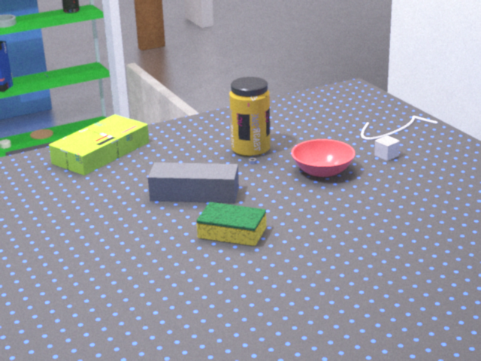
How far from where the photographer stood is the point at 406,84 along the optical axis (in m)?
1.954

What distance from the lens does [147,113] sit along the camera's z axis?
327.5 cm

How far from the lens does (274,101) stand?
6.060 feet

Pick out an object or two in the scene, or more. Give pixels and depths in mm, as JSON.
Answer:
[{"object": "sponge", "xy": [231, 223], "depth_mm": 1314}, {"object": "block", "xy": [193, 182], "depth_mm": 1431}]

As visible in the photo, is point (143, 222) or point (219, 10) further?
point (219, 10)

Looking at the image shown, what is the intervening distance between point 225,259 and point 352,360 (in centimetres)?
29.3

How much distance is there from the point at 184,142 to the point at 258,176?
0.209 m

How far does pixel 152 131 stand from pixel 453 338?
82.2cm

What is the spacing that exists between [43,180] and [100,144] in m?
0.121

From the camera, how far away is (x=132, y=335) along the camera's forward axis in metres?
1.127

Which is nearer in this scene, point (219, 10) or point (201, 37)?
point (201, 37)

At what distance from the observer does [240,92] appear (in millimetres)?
1546

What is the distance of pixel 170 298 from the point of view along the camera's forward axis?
3.934 feet

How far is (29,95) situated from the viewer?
3.820 meters

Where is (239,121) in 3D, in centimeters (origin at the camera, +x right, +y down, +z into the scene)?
(-0.2, -10.8, 157.0)

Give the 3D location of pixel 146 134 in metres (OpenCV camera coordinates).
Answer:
(-0.181, -0.090, 1.659)

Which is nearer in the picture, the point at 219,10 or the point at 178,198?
the point at 178,198

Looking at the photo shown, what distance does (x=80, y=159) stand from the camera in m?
1.540
